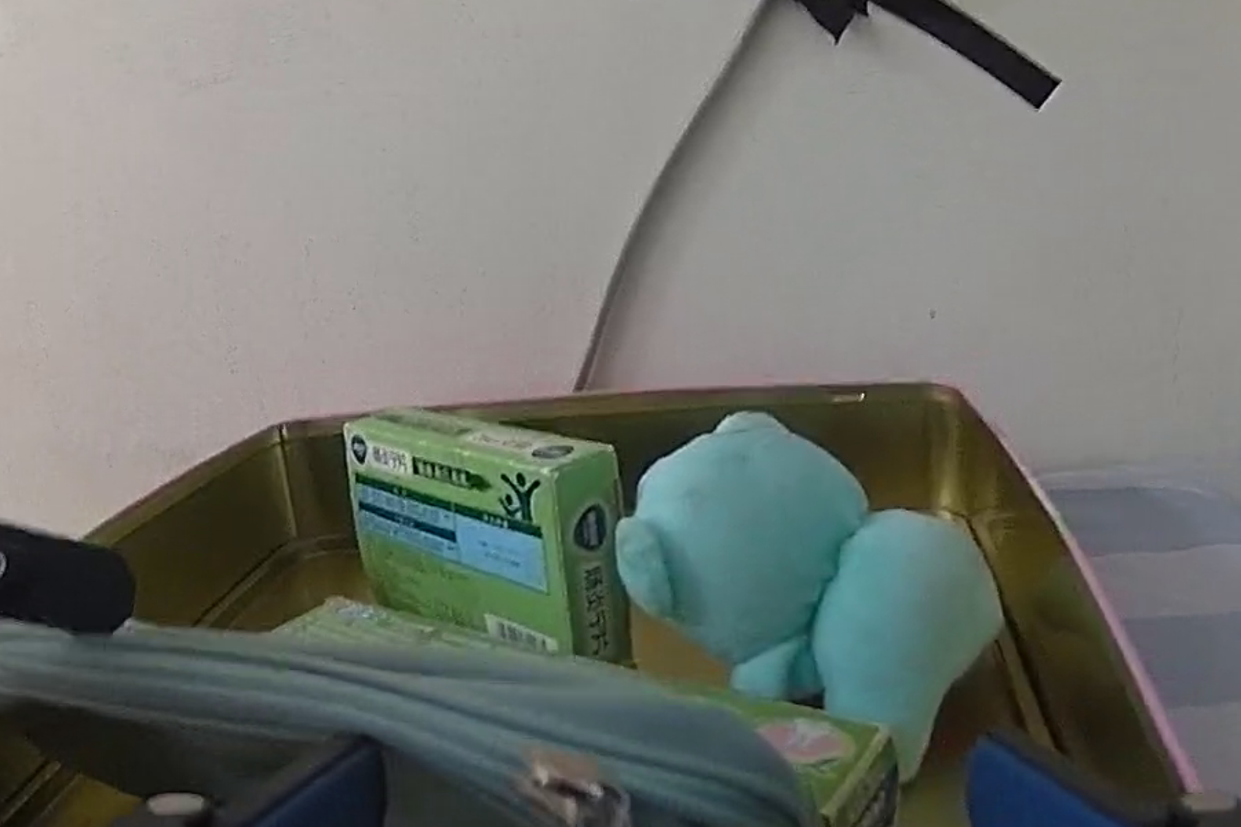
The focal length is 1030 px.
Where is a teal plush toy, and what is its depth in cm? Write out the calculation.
Position in the image: (751, 544)
Opposite edges: (638, 486), (962, 674)
Apparent size = sqrt((962 - 638)**2 + (674 - 486)**2) = 375 px
Physical size ~ 10.1 cm
Distance = focal length * physical size / apparent size = 1030 * 10.1 / 375 = 27.7 cm
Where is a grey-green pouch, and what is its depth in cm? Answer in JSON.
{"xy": [208, 712], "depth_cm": 13.7}
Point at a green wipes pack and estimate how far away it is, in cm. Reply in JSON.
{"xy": [484, 524], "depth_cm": 30.8}
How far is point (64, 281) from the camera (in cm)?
45.6
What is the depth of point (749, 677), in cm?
26.6
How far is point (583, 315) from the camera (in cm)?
45.2
